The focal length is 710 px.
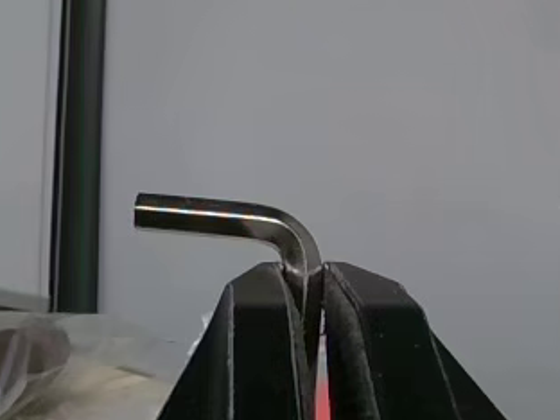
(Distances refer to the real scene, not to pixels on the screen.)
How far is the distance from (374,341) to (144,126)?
78.2cm

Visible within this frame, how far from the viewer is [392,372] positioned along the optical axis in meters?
0.07

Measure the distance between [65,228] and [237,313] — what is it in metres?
0.82

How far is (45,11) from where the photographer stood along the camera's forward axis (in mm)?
818

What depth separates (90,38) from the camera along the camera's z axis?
2.720 ft

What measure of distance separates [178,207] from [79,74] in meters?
0.79

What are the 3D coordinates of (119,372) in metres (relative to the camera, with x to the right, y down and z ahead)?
(-0.155, 0.157, 0.665)

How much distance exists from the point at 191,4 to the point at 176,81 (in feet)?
0.29

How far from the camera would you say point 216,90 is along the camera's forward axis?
802 millimetres

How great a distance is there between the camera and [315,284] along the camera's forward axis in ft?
0.31

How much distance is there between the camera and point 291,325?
7.6cm

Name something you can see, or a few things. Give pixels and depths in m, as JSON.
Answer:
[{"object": "loose hex key", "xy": [230, 212], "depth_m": 0.098}]

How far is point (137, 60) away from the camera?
0.83 meters

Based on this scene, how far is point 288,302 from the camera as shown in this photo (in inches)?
3.20

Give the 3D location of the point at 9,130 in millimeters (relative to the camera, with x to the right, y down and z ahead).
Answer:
(-328, -97, 839)
